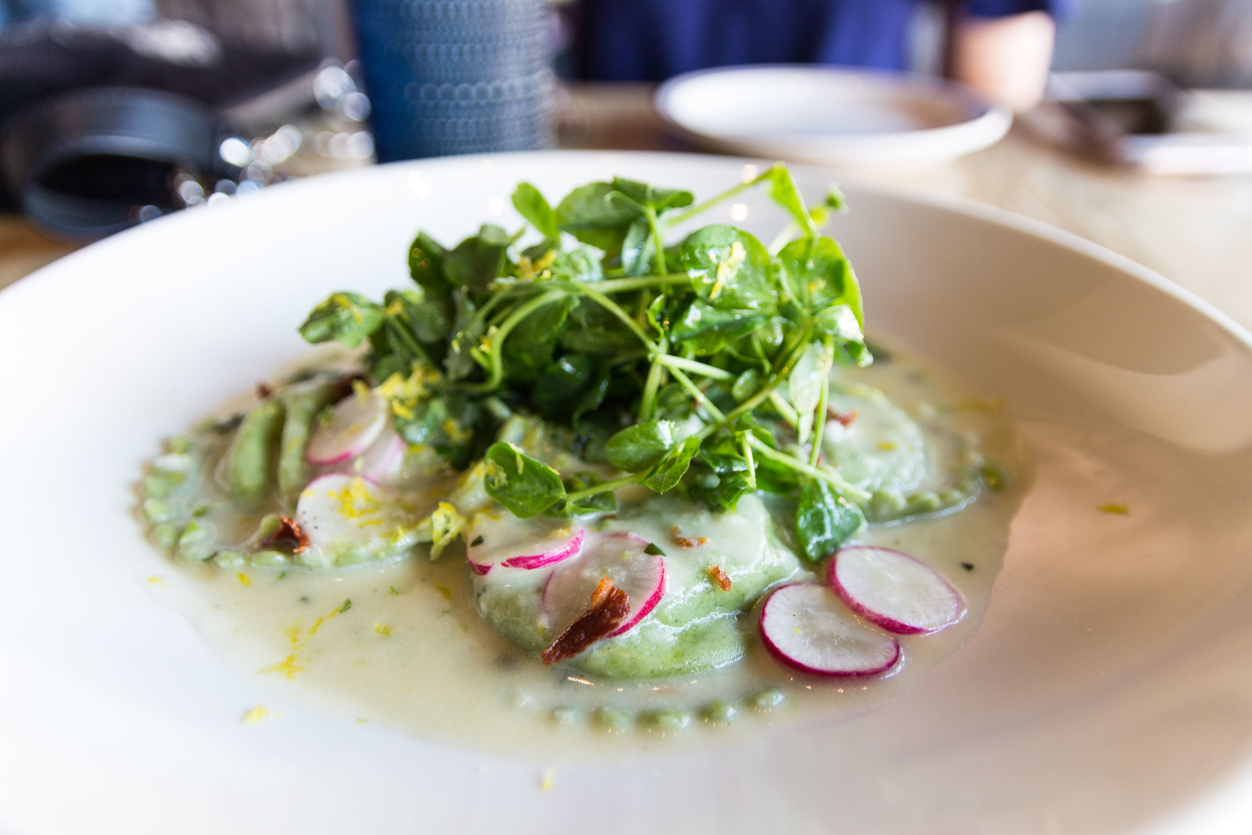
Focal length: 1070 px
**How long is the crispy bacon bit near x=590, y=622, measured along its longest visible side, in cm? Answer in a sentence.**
At its longest, the crispy bacon bit near x=590, y=622 measures roughly 1.9 cm.

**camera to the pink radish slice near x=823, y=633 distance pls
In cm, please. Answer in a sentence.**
Seen from the camera, the pink radish slice near x=823, y=633 lies at a depth of 20.0 cm.

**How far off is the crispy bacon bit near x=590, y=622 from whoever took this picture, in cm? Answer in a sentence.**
The camera's distance to the crispy bacon bit near x=590, y=622 comes out to 19.2 cm.

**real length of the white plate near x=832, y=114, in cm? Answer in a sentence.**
The physical length of the white plate near x=832, y=114 comes to roughly 14.1 cm.

